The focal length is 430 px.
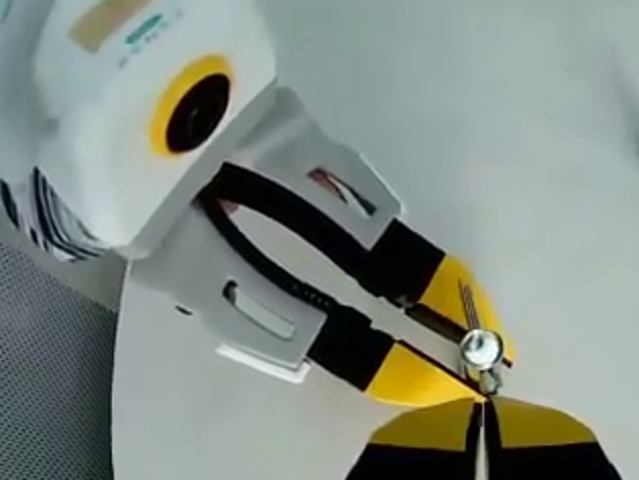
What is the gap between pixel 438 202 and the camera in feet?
0.728

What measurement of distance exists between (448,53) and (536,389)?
23.8 centimetres

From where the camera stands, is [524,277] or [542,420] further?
[524,277]

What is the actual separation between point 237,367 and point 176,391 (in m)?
0.041

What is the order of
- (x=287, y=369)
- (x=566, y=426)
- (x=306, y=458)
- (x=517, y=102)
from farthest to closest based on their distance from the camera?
(x=517, y=102), (x=306, y=458), (x=287, y=369), (x=566, y=426)

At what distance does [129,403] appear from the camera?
220 millimetres

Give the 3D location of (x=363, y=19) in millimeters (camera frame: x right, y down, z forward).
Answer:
(28, -189, 338)

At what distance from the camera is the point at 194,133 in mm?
102

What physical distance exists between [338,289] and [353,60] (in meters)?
0.185

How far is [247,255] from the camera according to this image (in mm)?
142

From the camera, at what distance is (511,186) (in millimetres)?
213

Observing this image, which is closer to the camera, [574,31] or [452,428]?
[452,428]

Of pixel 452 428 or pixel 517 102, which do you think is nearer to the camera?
pixel 452 428

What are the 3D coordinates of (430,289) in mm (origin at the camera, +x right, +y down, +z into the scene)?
(37, 17, 142)

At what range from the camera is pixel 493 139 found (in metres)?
0.232

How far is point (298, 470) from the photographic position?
6.95 inches

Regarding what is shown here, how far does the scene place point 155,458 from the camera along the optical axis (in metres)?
0.199

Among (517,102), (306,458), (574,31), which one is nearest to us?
(306,458)

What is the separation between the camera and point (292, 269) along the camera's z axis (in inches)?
9.01

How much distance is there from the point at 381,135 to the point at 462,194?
6.8 cm

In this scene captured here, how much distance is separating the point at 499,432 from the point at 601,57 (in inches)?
11.27

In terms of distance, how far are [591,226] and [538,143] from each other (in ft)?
0.206

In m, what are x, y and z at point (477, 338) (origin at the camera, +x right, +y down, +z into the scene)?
(0.046, 0.030, 0.120)
